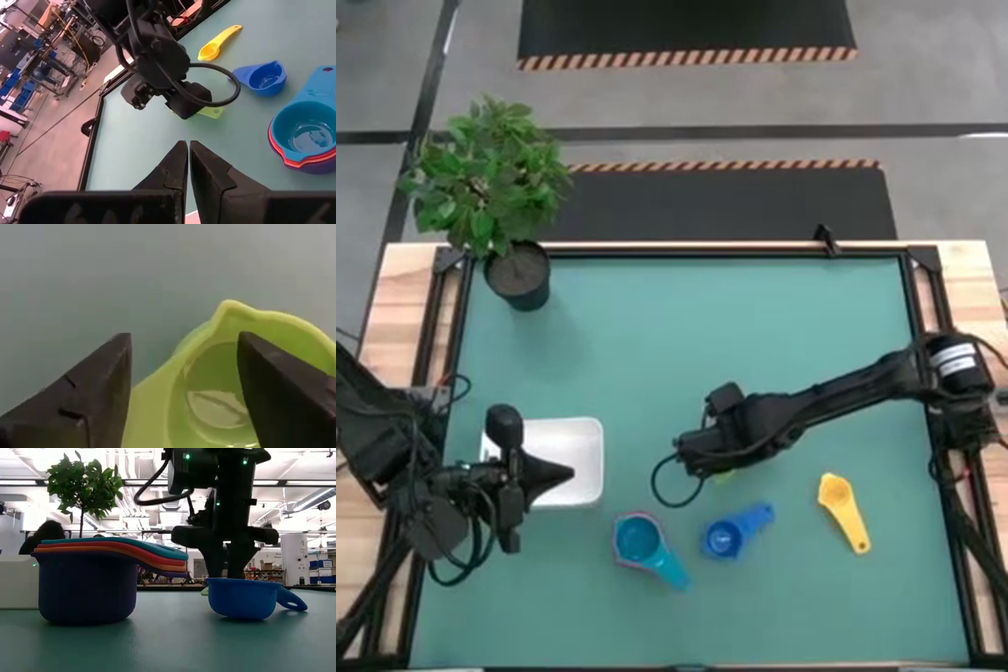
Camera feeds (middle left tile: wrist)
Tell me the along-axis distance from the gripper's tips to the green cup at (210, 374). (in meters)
0.021
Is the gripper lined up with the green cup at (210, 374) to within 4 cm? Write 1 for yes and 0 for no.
1
